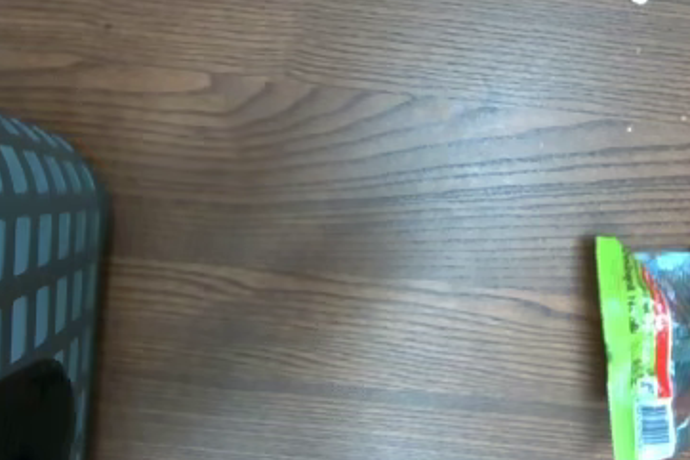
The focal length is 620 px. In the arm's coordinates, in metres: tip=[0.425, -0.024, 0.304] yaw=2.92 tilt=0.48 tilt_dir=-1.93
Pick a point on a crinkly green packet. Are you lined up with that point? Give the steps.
Crinkly green packet: pixel (689, 302)
Spot straight below the gripper: (356, 238)
Gap right in the image ≈ 0.212 m
Gap up in the image ≈ -0.038 m
Image right, in the arm's axes = (cos(yaw), sin(yaw)) = (cos(2.92), sin(2.92)) = (-0.976, 0.220)
Image up, in the arm's axes = (-sin(yaw), cos(yaw)) = (-0.220, -0.976)
Move = gap right · image right + gap up · image up = 0.212 · (-0.976, 0.220) + (-0.038) · (-0.220, -0.976) = (-0.199, 0.084) m
Goal = tip + move = (0.425, -0.024) + (-0.199, 0.084) = (0.226, 0.060) m
Length of the move = √((-0.199)² + 0.084²) = 0.216 m
Lined up (within 0.02 m)? 0.216 ≥ 0.02, so no
